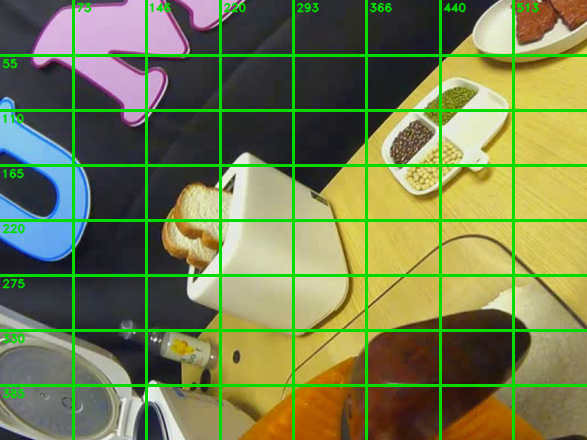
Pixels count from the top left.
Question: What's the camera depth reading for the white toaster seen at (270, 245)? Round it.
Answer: The depth is 35 cm.

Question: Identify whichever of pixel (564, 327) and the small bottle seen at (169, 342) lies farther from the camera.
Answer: That's the small bottle seen at (169, 342).

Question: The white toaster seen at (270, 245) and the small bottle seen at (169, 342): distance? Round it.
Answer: Around 36 cm, point to point.

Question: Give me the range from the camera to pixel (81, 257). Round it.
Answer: Roughly 65 cm from the viewpoint.

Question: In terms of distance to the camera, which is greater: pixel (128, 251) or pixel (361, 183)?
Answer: I think pixel (128, 251).

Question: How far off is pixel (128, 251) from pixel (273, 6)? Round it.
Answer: Approximately 57 cm.

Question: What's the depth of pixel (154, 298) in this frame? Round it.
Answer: Approximately 72 cm.

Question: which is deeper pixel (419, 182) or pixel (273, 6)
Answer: Pixel (273, 6).

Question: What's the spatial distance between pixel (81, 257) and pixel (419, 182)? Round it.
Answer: Around 67 cm, point to point.

